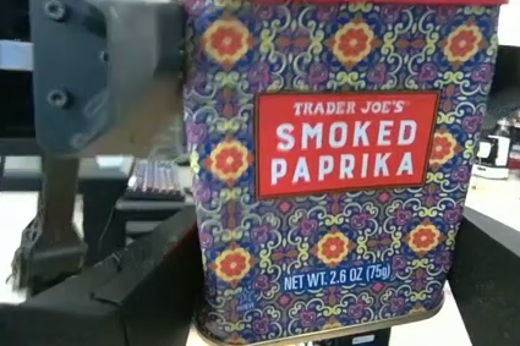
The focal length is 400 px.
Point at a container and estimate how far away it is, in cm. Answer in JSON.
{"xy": [341, 50], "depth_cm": 6.9}
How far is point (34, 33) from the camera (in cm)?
10.5
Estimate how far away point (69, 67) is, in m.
0.11
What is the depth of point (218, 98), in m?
0.07
